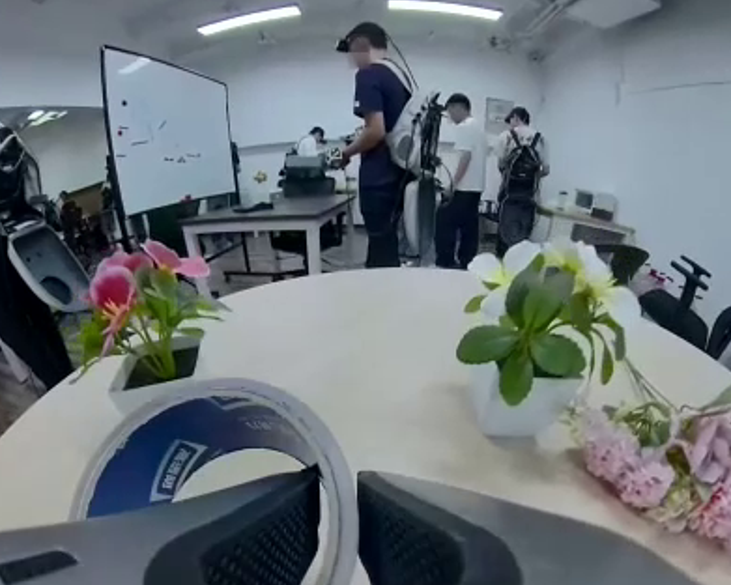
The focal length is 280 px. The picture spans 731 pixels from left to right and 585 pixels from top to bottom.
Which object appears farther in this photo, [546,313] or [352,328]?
[352,328]

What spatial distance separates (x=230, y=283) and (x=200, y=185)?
99.8 centimetres

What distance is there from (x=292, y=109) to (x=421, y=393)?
480.2 centimetres

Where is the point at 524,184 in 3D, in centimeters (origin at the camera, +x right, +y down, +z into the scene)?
(146.0, -101.9, 243.9)

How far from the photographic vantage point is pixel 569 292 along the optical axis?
154 mm

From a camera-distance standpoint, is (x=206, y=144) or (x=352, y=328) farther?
(x=206, y=144)

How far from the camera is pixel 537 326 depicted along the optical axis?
16.0cm

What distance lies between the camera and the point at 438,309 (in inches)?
16.60

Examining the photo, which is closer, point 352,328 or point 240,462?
point 240,462

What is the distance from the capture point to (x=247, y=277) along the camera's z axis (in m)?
2.666

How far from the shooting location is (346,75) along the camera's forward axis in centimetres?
376.8

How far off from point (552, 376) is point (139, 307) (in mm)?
275

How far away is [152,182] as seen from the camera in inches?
52.82

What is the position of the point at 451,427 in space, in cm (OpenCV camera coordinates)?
(7.4, 11.0, 21.7)

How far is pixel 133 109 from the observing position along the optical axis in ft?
3.674

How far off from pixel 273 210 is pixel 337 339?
4.390 feet

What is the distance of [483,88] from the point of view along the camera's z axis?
150.66 inches
